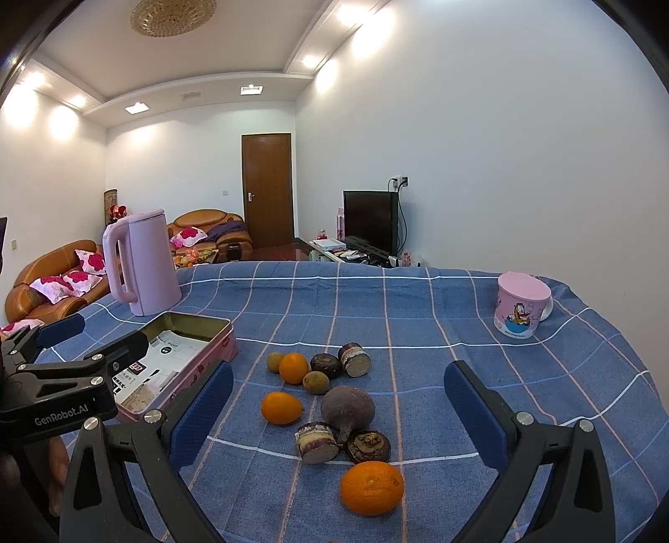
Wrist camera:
**Give an estimate of the distance between the surface at (203, 402) and the surface at (406, 159). Answer in cm. Leave out the unit.**
184.2

**Estimate depth: the surface at (430, 118). Answer in cm. Leave out the unit.**
126.2

**Give a pixel on a pink cartoon cup, and its distance along the optical axis in cm.**
(521, 305), 32.6 centimeters

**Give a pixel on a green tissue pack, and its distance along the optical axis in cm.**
Not in this picture

**Where in the image do you see the bigger purple-brown fruit, and how far from the camera (in cm)?**
(348, 407), 20.4 centimeters

**How far away does the dark round fruit at (369, 446) sit from the point where this was shot, in cm? Leave out the unit.**
18.4

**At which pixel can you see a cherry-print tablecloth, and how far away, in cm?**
No cherry-print tablecloth in this image

**Is there a small green-brown fruit in this image?**
Yes

